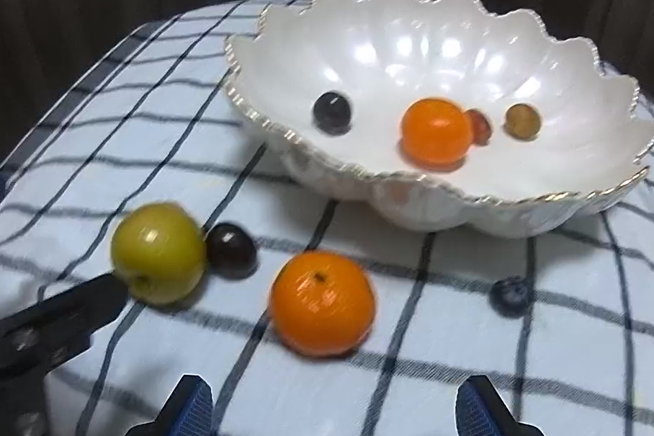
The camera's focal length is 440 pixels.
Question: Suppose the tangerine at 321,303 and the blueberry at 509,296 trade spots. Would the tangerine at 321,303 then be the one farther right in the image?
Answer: yes

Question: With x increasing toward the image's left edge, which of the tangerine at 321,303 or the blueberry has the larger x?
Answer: the tangerine

